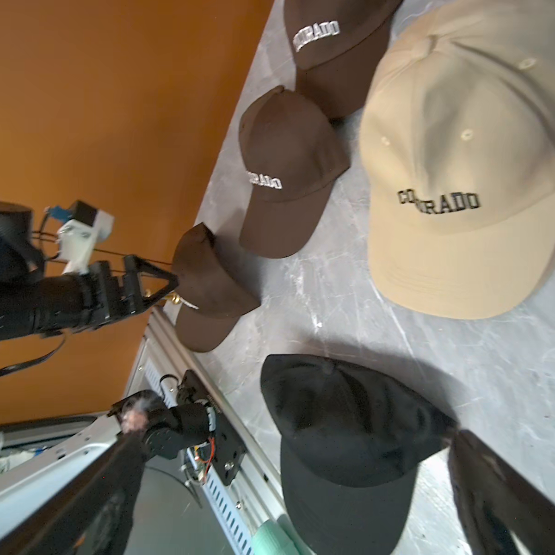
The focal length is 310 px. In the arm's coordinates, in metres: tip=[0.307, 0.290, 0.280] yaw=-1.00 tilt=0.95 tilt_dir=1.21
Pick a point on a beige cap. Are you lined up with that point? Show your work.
Beige cap: pixel (501, 87)
Going straight down, the gripper lands at: (479, 388)
Error right in the image ≈ 0.060 m
Error up in the image ≈ 0.198 m
Image right, in the arm's axes = (cos(yaw), sin(yaw)) = (cos(-1.00), sin(-1.00)) = (0.540, -0.841)
Image up, in the arm's axes = (-sin(yaw), cos(yaw)) = (0.841, 0.540)
Move = error right × image right + error up × image up = 0.060 × (0.540, -0.841) + 0.198 × (0.841, 0.540) = (0.199, 0.056) m
Target = tip + move = (0.307, 0.290) + (0.199, 0.056) = (0.506, 0.346) m
Length of the move = √(0.199² + 0.056²) = 0.207 m
Lined up (within 0.02 m)? 0.207 ≥ 0.02, so no
